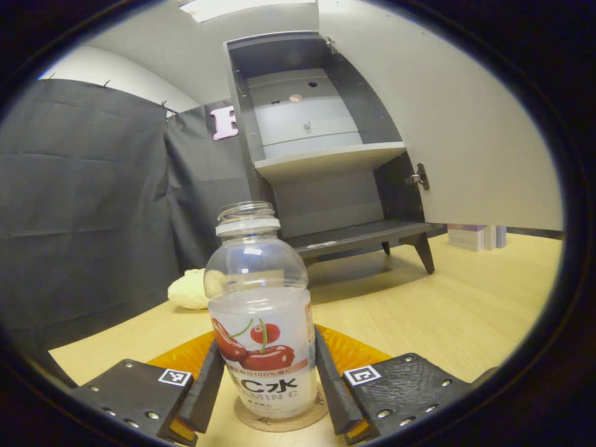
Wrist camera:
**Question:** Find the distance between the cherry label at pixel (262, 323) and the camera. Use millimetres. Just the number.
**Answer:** 87

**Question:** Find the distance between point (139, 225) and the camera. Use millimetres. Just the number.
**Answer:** 730

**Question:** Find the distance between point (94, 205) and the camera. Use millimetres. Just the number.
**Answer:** 511

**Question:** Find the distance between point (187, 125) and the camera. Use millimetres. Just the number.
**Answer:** 1069

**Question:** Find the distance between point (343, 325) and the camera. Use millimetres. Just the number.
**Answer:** 282

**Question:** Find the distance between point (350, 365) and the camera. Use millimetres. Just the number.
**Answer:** 82

